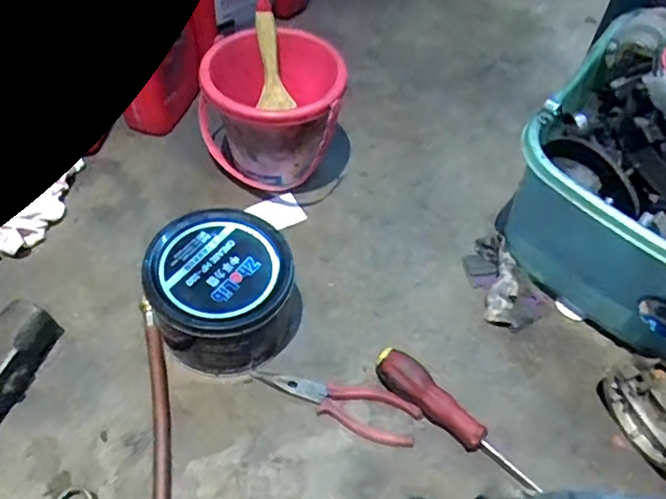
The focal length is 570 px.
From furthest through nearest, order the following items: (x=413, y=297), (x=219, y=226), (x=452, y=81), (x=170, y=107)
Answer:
1. (x=452, y=81)
2. (x=170, y=107)
3. (x=413, y=297)
4. (x=219, y=226)

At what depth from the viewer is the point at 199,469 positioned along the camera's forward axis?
473 millimetres

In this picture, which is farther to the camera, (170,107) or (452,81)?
(452,81)

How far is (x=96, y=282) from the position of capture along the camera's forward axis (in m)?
0.58

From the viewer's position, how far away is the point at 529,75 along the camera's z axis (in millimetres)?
827

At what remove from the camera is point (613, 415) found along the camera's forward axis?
0.52 meters

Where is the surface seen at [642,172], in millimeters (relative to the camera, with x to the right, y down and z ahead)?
(260, -65, 475)

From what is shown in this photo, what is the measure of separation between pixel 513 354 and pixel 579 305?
8.8 centimetres

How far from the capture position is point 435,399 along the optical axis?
496 mm

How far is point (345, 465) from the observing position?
1.586 feet

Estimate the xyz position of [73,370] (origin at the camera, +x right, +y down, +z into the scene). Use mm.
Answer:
(-239, 111, 519)

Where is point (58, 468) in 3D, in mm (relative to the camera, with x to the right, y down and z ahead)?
(-228, 182, 469)

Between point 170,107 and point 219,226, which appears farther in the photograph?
point 170,107

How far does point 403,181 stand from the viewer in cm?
69.5

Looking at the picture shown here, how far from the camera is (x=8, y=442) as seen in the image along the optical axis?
0.48 metres

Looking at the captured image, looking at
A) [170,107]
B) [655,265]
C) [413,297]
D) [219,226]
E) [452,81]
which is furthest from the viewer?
[452,81]

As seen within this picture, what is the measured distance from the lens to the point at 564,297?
58.2cm

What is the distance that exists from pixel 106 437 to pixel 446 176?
1.542 feet

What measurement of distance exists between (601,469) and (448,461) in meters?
0.14

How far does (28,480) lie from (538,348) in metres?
0.47

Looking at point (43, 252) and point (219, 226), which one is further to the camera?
point (43, 252)

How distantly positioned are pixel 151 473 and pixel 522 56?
738 millimetres

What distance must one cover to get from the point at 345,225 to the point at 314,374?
0.622ft
